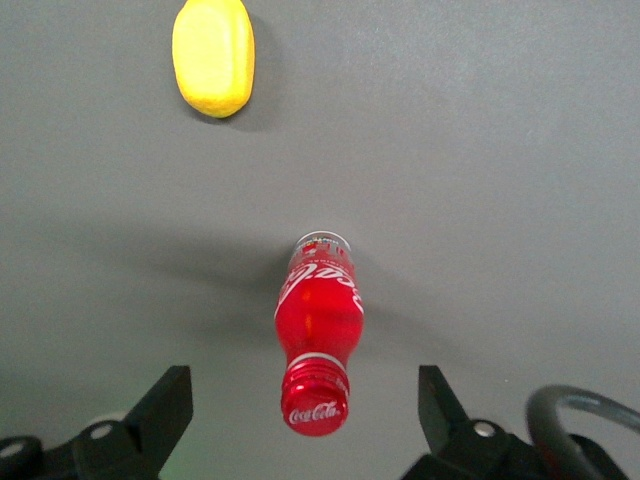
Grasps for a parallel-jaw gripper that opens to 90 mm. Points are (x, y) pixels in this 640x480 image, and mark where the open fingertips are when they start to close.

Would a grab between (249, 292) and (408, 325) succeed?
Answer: No

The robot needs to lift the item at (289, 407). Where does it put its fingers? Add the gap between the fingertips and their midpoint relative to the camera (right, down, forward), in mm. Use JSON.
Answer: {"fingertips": [[240, 373], [383, 330]], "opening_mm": 65, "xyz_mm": [-6, 48, 166]}

